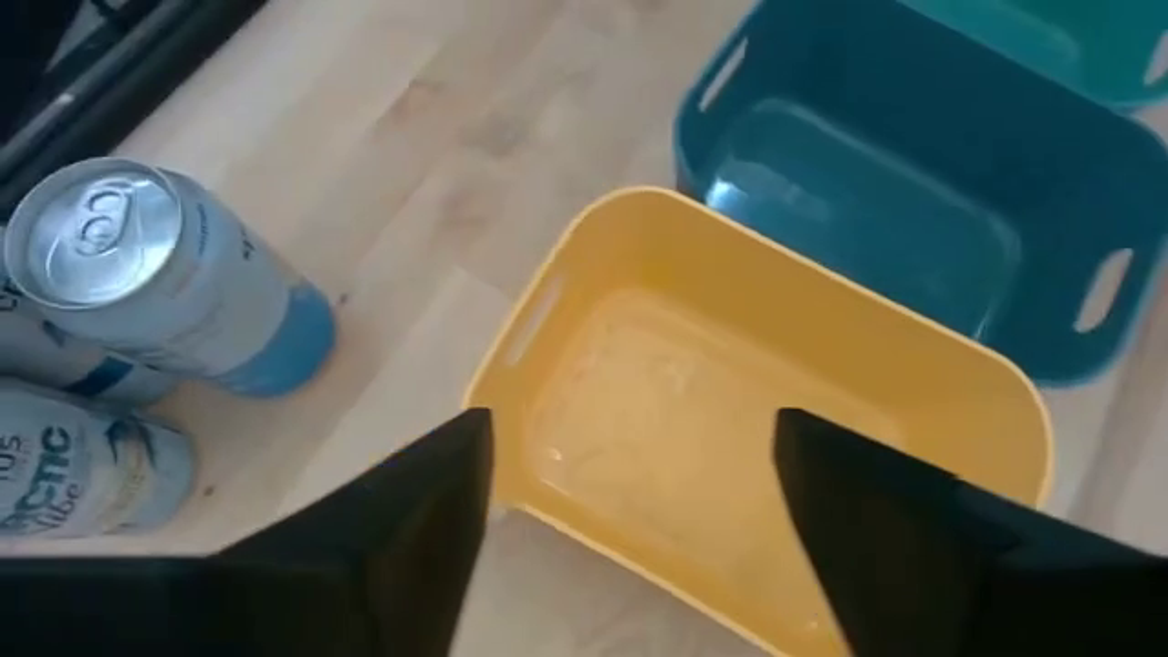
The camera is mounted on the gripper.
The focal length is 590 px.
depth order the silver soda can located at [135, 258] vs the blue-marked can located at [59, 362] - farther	the blue-marked can
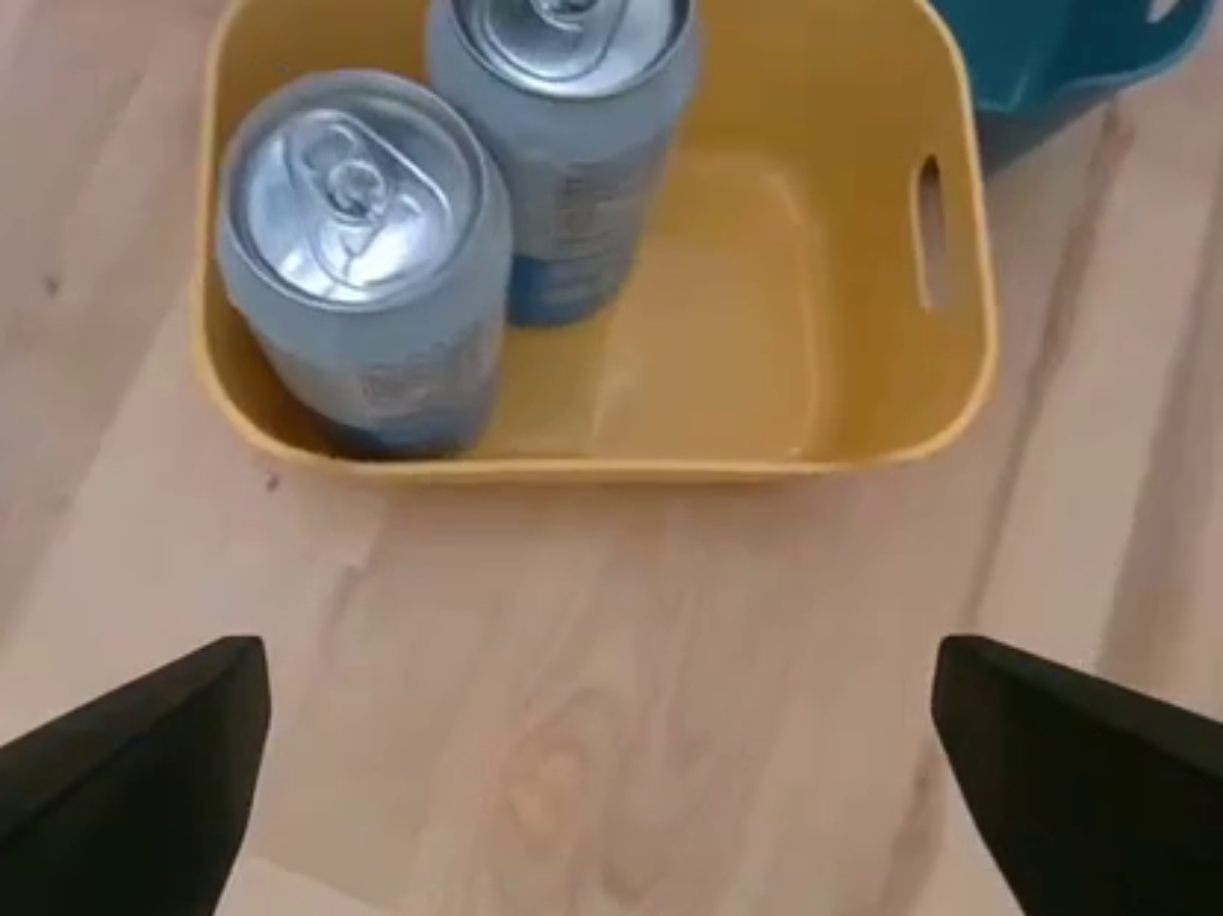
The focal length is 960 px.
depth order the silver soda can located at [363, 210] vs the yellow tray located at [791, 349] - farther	the yellow tray
